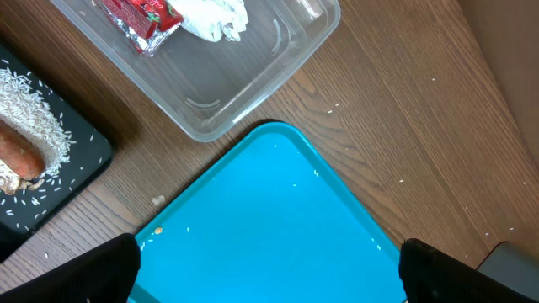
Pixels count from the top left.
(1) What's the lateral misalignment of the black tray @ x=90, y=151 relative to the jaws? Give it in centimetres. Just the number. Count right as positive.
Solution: -19.8
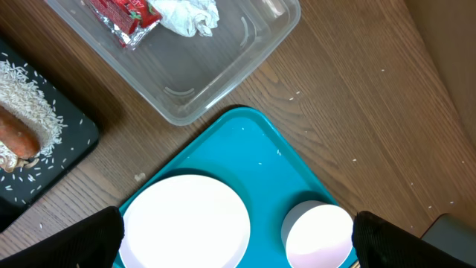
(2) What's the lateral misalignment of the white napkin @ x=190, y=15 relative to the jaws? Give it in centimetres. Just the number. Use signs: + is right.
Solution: -5.6
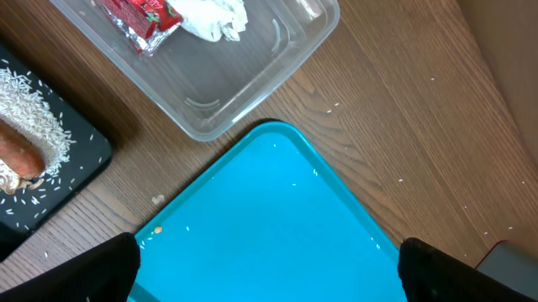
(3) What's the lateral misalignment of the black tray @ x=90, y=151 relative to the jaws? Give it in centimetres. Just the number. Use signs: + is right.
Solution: -19.8
